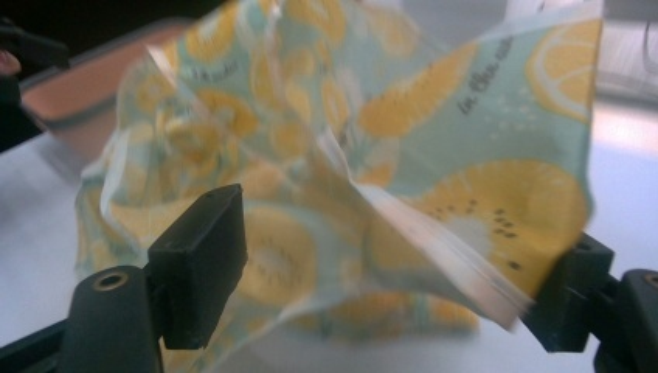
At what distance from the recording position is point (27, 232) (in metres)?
0.376

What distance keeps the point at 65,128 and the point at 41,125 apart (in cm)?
3.3

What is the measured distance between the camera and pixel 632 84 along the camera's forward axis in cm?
136.8

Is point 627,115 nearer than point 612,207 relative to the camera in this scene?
No

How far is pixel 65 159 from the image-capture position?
469 mm

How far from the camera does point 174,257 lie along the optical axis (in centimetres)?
6.6

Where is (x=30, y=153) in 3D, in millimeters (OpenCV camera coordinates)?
(-441, -49, 495)

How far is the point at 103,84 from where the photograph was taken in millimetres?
537

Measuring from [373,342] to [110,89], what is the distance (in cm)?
56.3

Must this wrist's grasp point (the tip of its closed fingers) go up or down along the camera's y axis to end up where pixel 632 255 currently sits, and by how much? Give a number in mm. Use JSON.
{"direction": "down", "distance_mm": 46}

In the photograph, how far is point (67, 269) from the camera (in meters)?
0.329

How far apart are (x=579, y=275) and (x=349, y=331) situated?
0.200 m

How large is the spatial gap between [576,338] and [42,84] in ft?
2.110

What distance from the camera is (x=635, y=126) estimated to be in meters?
0.362

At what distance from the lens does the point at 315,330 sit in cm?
24.8

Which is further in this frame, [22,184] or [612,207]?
[22,184]

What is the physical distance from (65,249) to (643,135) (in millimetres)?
614

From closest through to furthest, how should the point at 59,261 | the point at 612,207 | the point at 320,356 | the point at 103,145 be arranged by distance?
the point at 320,356
the point at 612,207
the point at 59,261
the point at 103,145

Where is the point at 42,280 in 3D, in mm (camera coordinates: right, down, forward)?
(-277, 91, 324)

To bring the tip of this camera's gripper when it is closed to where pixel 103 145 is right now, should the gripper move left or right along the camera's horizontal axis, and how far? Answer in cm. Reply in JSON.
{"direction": "left", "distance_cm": 28.5}

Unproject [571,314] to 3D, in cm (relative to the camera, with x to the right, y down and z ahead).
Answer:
(5.2, 2.7, 7.1)

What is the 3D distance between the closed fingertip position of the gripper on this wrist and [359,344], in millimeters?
166

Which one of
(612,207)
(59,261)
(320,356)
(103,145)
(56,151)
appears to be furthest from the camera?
(56,151)

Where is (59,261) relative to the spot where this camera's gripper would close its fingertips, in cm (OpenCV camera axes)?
(-28.0, 7.0, 22.6)

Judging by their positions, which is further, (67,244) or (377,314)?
(67,244)

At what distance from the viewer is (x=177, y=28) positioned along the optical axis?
58.7cm

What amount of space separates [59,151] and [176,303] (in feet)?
1.826
